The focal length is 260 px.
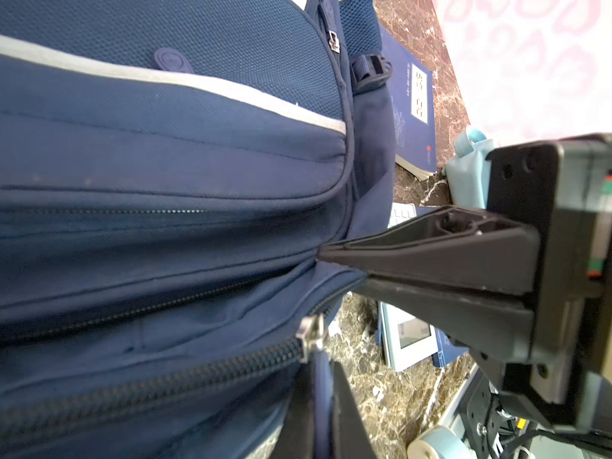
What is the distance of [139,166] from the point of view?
0.09 m

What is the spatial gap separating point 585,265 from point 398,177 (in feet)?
0.90

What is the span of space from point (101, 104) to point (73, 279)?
0.05m

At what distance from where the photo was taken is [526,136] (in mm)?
522

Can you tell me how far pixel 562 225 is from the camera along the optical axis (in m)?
0.07

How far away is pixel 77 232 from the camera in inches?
3.32

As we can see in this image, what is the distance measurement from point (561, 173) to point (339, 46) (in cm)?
17.6

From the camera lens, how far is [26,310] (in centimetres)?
7.8

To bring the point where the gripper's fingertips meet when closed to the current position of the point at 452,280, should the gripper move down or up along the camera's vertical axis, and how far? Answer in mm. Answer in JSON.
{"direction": "up", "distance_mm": 34}

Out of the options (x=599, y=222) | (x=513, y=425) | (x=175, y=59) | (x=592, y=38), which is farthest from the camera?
(x=592, y=38)

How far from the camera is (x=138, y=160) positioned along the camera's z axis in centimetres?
9.2

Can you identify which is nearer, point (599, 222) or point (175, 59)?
point (599, 222)

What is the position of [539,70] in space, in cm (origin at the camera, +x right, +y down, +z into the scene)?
(47.0, -29.8, 48.6)

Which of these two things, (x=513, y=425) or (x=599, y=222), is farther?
(x=513, y=425)

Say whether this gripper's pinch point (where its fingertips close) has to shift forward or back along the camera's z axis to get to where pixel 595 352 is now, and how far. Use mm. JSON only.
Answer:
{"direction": "back", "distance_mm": 18}

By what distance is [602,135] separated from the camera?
0.232 feet

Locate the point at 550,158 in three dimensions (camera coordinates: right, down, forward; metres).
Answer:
(0.076, -0.021, 0.075)

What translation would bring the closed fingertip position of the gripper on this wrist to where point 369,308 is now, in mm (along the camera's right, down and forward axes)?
(60, 24, 162)

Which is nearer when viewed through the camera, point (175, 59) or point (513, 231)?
point (513, 231)

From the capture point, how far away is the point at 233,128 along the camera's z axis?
11.7cm

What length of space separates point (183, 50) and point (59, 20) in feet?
0.13

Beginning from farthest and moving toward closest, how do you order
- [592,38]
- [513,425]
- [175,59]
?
[592,38] → [513,425] → [175,59]

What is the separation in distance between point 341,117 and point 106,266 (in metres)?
0.14

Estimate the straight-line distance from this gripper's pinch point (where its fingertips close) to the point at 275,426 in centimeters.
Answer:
2.8

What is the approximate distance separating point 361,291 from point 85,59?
0.415ft

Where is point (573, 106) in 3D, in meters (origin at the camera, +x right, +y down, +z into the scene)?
(0.513, -0.221, 0.461)

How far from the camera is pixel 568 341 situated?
0.08m
